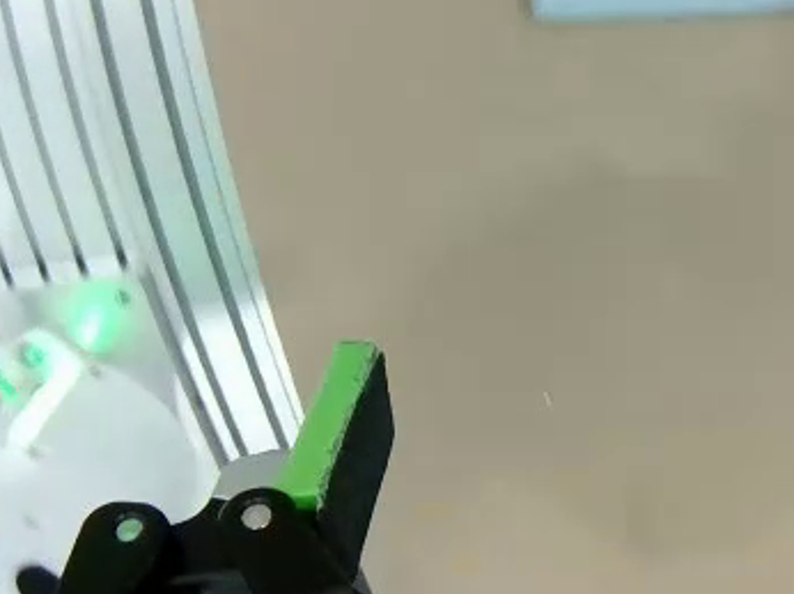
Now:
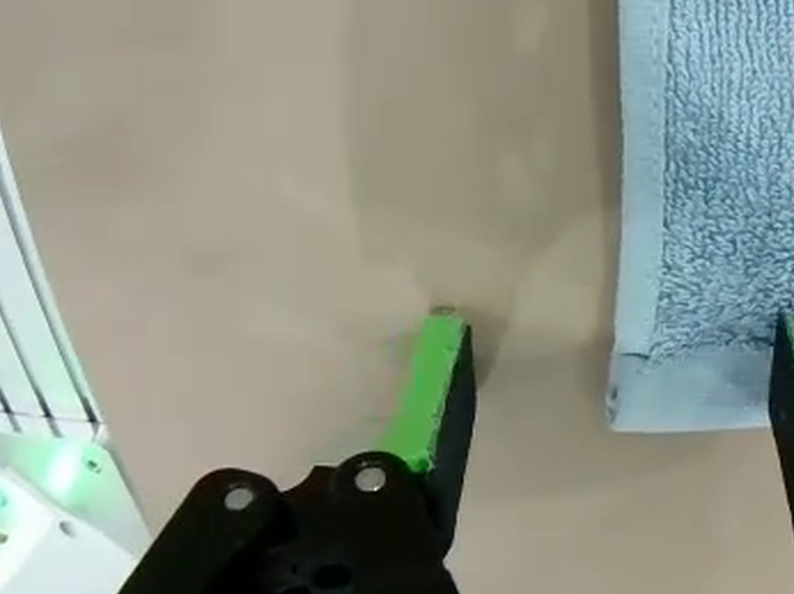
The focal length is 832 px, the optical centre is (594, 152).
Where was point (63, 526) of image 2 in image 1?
[92, 371]
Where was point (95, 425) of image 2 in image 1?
[122, 257]
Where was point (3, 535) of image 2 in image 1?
[40, 383]
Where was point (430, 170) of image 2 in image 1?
out of view
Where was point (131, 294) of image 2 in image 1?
out of view
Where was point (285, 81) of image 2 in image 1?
out of view
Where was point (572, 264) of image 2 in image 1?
out of view
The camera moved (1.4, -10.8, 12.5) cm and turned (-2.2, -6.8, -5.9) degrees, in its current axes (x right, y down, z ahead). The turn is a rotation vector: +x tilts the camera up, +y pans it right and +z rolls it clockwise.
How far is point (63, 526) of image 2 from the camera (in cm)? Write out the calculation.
In image 1: (92, 371)
Lens distortion: too large to triangulate
Depth by eye ≈ 33.6 cm
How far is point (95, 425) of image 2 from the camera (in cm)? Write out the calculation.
In image 1: (122, 257)
Lens distortion: too large to triangulate
Depth by eye ≈ 33.6 cm
